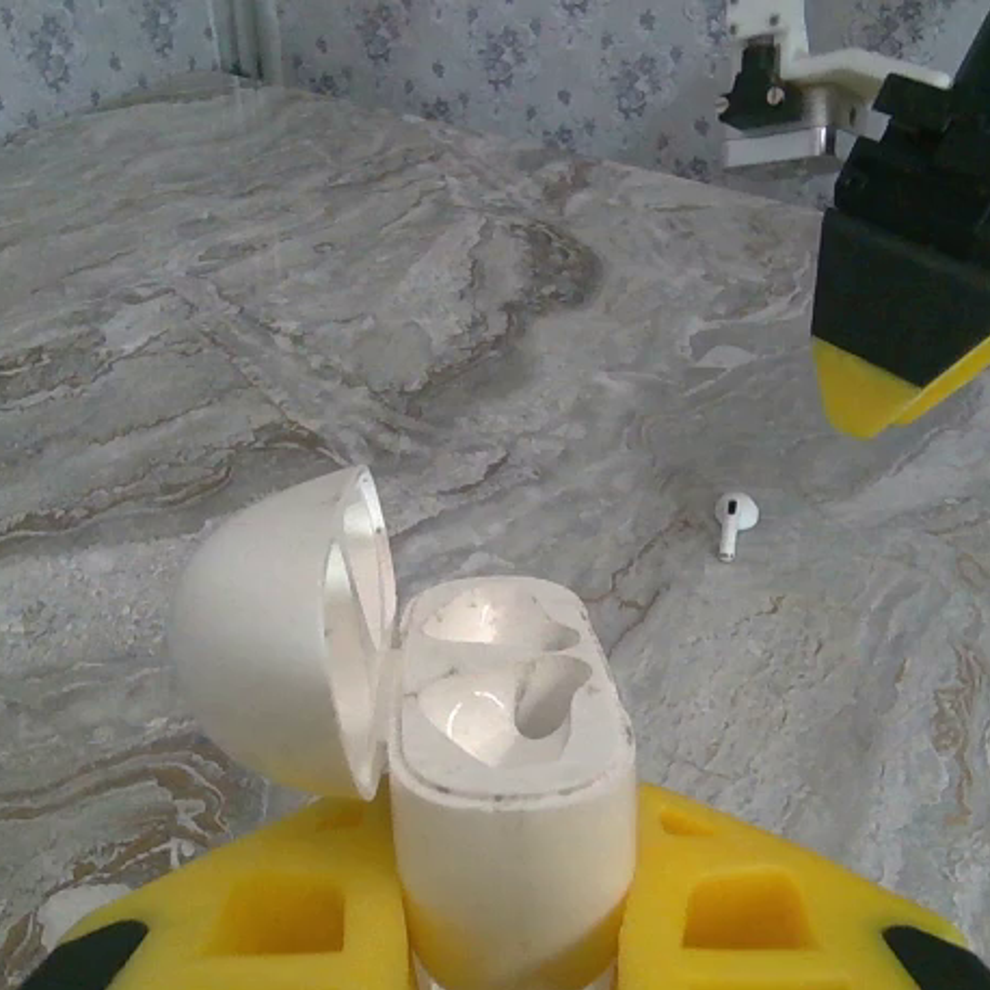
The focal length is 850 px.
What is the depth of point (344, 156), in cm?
58.9
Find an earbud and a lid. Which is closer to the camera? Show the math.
Earbud: pixel (736, 509), depth ≈ 32.9 cm
Lid: pixel (284, 610), depth ≈ 6.4 cm
Comparison: 6.4 < 32.9
Answer: lid
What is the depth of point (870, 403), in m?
0.257
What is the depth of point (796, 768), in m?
0.260
